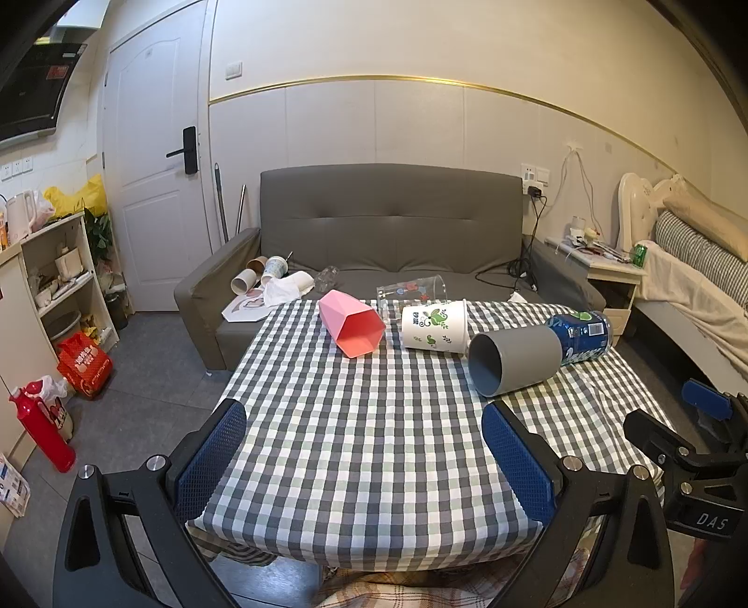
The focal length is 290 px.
The span of the pink faceted cup at (353, 323) along its longest direction is 11cm.
Measured across, the pink faceted cup at (353, 323) comes to 6cm.
As the crow flies, the pink faceted cup at (353, 323) to the checked tablecloth at (365, 445) is 15cm.
In camera coordinates, the grey cup at (514, 360) has a depth of 26cm.
Measured in 3D, the distance from the grey sofa at (388, 234) to the grey cup at (514, 360) is 98cm.
When the checked tablecloth at (365, 445) and the pink faceted cup at (353, 323) are compared by camera distance, the farther is the pink faceted cup.
